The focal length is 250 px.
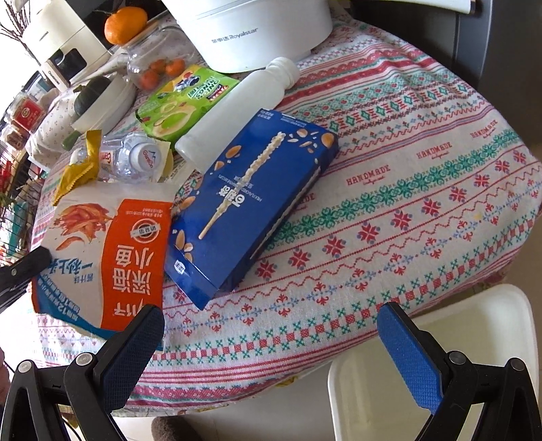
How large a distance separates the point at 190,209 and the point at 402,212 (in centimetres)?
18.1

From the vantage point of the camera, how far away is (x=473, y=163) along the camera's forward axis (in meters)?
0.168

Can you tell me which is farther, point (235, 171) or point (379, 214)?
point (235, 171)

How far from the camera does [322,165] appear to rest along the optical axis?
8.21 inches

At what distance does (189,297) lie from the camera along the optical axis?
0.189 meters

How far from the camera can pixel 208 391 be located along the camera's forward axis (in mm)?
178

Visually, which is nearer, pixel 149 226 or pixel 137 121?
pixel 149 226

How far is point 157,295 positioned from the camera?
18.0cm

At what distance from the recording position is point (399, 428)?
0.191 m

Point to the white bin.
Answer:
(474, 339)

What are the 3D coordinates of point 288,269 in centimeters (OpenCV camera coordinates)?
(1.3, 3.2, 19.6)

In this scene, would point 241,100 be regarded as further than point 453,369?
Yes

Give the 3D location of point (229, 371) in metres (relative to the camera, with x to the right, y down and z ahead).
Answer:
(-0.034, 0.115, 0.179)

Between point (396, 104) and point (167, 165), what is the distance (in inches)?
10.49

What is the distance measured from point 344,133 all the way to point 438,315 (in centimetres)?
19.5

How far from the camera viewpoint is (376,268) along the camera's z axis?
172 millimetres

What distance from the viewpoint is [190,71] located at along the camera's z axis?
1.166 ft

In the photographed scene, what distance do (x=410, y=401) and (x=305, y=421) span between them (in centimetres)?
28.5
